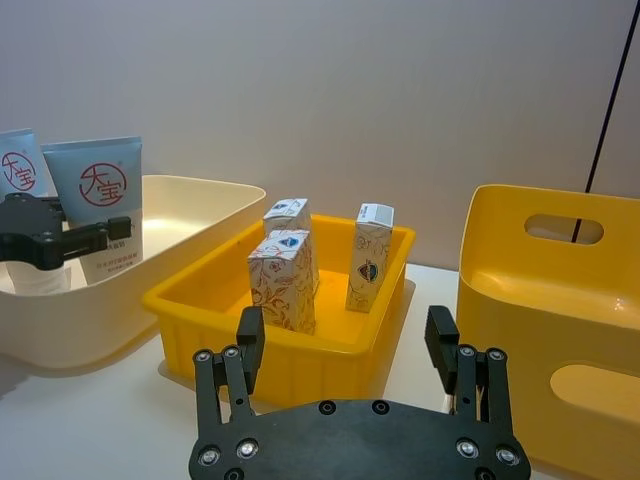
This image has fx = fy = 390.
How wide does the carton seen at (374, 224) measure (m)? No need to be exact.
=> 0.03 metres.
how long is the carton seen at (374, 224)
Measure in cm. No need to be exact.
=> 11 centimetres.
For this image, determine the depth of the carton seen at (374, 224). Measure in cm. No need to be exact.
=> 37 centimetres.
